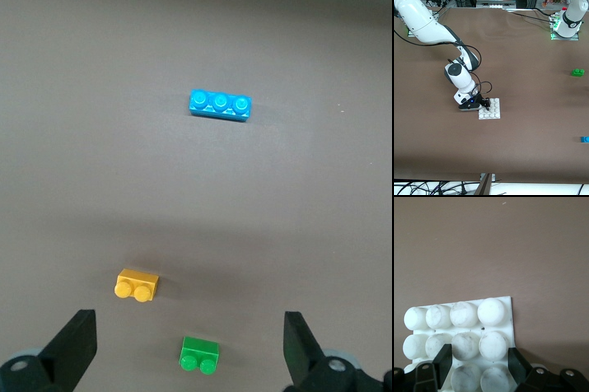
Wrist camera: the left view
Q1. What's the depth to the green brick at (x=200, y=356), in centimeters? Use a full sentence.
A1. From the lens, the green brick at (x=200, y=356) is about 52.9 cm away.

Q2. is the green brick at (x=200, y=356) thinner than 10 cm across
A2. Yes

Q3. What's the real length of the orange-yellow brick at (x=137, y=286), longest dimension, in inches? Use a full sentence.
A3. Taking its longest dimension, the orange-yellow brick at (x=137, y=286) measures about 2.5 in.

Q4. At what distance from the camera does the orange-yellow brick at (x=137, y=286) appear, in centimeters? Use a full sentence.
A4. The estimated depth of the orange-yellow brick at (x=137, y=286) from the camera is 51.8 cm.

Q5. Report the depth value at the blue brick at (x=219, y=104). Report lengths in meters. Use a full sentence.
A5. Looking through the camera, the blue brick at (x=219, y=104) is about 0.482 m away.

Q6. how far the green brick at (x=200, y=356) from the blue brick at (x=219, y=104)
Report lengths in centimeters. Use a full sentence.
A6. The real-world distance between the green brick at (x=200, y=356) and the blue brick at (x=219, y=104) is approximately 40.9 cm.

